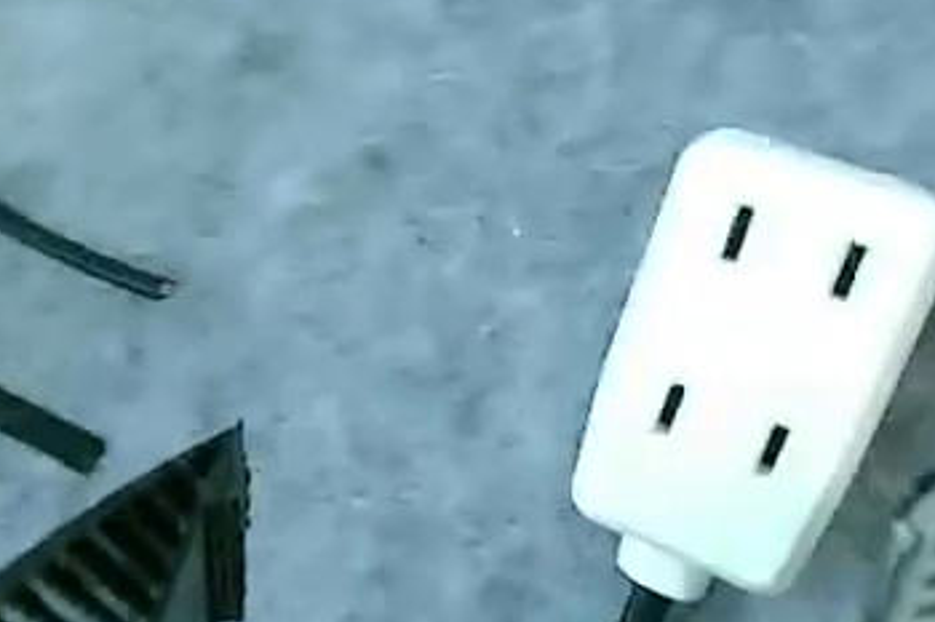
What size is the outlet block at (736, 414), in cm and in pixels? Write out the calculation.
Real span ≈ 5.1 cm
Endpoints: (678, 565), (834, 162)
Apparent span = √((834 - 678)² + (565 - 162)²) = 432 px
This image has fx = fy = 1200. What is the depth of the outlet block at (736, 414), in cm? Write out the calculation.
Distance from the camera = focal length × real span / apparent span = 1200 × 5.1 / 432 = 14.2 cm
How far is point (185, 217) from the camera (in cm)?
18.8
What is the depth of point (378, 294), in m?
0.176
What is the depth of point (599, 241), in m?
0.160
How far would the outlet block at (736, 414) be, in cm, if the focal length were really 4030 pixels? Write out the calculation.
Distance from the camera = focal length × real span / apparent span = 4030 × 5.1 / 432 = 47.6 cm
